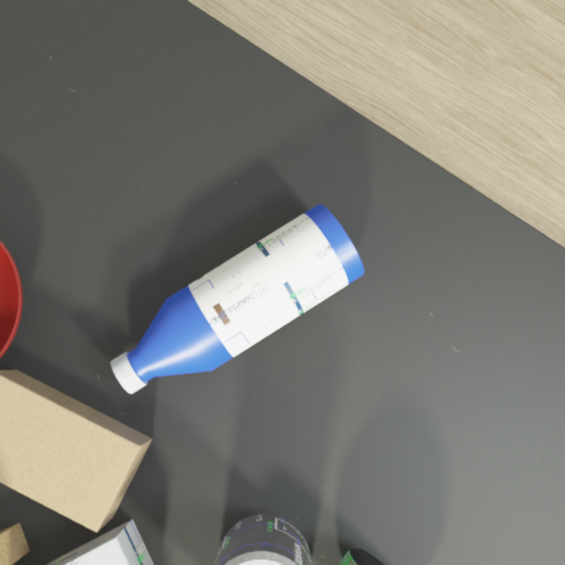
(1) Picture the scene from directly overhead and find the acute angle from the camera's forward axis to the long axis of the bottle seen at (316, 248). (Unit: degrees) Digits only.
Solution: 56
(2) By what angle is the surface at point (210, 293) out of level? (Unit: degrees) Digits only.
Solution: 27
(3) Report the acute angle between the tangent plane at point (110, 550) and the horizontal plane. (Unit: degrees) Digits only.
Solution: 0
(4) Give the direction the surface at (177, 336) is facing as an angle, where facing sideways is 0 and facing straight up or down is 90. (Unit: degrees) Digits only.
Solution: 64
